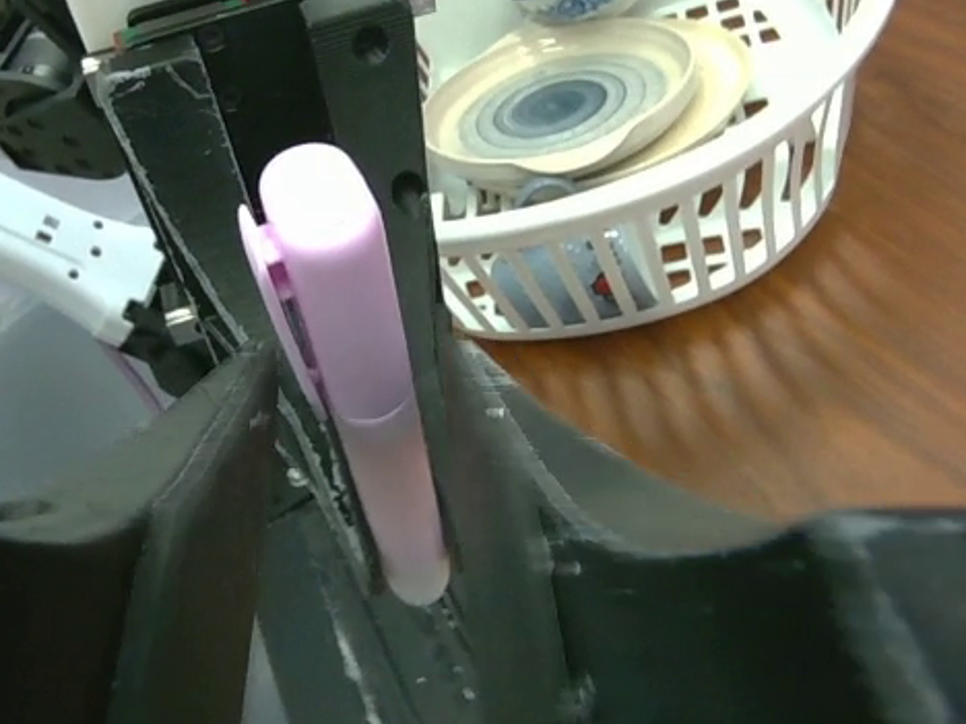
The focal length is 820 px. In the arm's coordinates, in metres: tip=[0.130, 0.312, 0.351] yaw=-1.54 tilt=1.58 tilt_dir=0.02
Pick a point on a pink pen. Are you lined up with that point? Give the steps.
Pink pen: at (318, 256)
Where the gripper would land, going straight down: (677, 709)
Gap right in the picture: about 0.017 m (measured in the arm's xy plane; from this camera angle, the point appears left of the landing spot)
Gap up in the picture: about -0.016 m (measured in the arm's xy plane; from this camera angle, the point appears above the landing spot)
Picture right, in the arm's axes = (cos(yaw), sin(yaw)) = (cos(-1.54), sin(-1.54)) = (0.031, -1.000)
Picture up, in the arm's axes = (-sin(yaw), cos(yaw)) = (1.000, 0.031)
Move = gap right * picture right + gap up * picture up = 0.017 * (0.031, -1.000) + (-0.016) * (1.000, 0.031) = (-0.015, -0.017) m
Goal = tip + move = (0.130, 0.312) + (-0.015, -0.017) = (0.115, 0.295) m
Distance to move = sqrt((-0.015)^2 + (-0.017)^2) = 0.023 m
Lined up (within 0.02 m)? 0.023 >= 0.02, so no
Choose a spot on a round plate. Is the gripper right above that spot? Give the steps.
Round plate: at (558, 102)
Where the gripper would land, going straight down: (677, 709)
Gap right in the picture: about 0.019 m (measured in the arm's xy plane; from this camera angle, the point appears left of the landing spot)
Gap up in the picture: about 0.356 m
Picture right, in the arm's axes = (cos(yaw), sin(yaw)) = (cos(-1.54), sin(-1.54)) = (0.031, -1.000)
Picture up, in the arm's axes = (-sin(yaw), cos(yaw)) = (1.000, 0.031)
Move = gap right * picture right + gap up * picture up = 0.019 * (0.031, -1.000) + 0.356 * (1.000, 0.031) = (0.357, -0.008) m
Goal = tip + move = (0.130, 0.312) + (0.357, -0.008) = (0.487, 0.304) m
Distance to move = sqrt(0.357^2 + (-0.008)^2) = 0.357 m
Lined up (within 0.02 m)? 0.357 >= 0.02, so no
